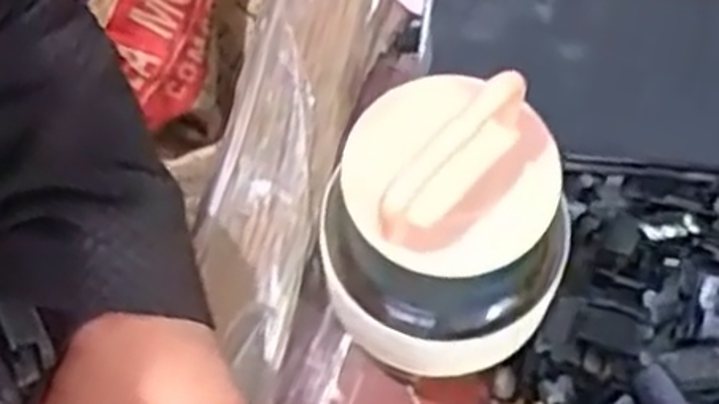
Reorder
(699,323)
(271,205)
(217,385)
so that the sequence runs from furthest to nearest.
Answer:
(271,205), (699,323), (217,385)

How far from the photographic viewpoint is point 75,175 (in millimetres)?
324

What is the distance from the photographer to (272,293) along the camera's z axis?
0.367 metres

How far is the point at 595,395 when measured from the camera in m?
0.352

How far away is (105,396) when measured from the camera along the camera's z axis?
1.009 feet

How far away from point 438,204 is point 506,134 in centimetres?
2.8

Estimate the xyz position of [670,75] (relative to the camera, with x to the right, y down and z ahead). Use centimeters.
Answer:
(11.8, -4.8, 38.4)

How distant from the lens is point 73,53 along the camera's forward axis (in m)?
0.348

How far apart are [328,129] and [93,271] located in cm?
12.1

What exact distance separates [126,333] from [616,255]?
171 millimetres

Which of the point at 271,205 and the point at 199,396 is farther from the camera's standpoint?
the point at 271,205

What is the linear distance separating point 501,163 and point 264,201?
0.409 ft

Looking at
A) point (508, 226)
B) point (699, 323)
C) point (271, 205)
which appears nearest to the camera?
point (508, 226)

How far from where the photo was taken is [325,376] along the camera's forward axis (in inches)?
14.66

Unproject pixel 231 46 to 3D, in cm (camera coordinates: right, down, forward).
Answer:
(-11.6, -14.1, 93.2)

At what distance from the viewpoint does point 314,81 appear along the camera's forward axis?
39.8 cm

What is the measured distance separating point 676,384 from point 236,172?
6.82 inches

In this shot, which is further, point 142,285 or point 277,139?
point 277,139

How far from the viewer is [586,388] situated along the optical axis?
1.161ft

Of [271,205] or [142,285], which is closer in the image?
[142,285]

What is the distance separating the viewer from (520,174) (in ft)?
0.918

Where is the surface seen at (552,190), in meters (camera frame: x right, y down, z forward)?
(0.053, -0.003, 0.278)

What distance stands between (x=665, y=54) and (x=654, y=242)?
0.246 ft
